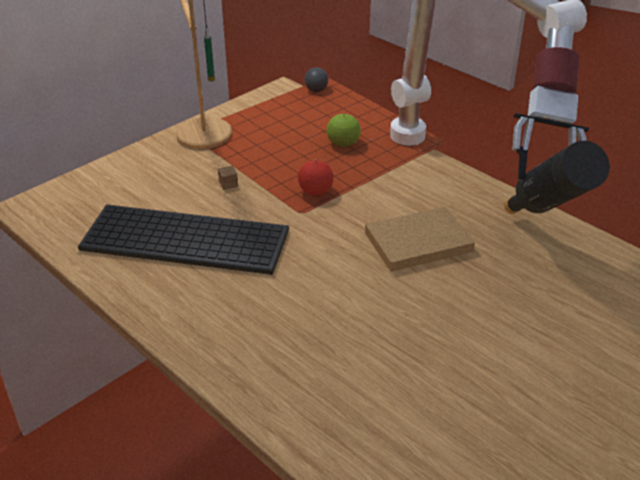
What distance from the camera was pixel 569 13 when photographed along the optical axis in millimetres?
1413

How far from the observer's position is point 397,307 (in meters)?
1.349

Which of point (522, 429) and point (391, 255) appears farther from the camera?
point (391, 255)

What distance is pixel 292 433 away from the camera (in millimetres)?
1147

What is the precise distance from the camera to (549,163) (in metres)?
1.282

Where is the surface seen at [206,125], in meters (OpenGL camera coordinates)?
(-0.248, 0.250, -1.784)

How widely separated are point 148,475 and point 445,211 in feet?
3.768

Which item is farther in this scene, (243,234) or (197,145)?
(197,145)

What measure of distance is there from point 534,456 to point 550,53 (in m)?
0.683

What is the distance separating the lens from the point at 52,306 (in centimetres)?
211.6

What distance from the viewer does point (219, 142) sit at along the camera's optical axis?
1.735 metres

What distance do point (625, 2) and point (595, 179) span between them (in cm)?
372.9

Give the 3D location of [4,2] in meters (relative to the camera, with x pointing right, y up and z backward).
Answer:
(-0.642, 0.484, -1.664)

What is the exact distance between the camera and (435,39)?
399.2 cm

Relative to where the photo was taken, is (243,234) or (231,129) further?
(231,129)

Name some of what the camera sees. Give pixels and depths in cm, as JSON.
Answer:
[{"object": "marker", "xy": [209, 55], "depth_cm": 150.2}, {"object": "keyboard", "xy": [186, 239], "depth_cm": 146.5}]

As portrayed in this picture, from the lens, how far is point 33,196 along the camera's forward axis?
63.01 inches

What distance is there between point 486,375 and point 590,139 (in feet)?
8.188
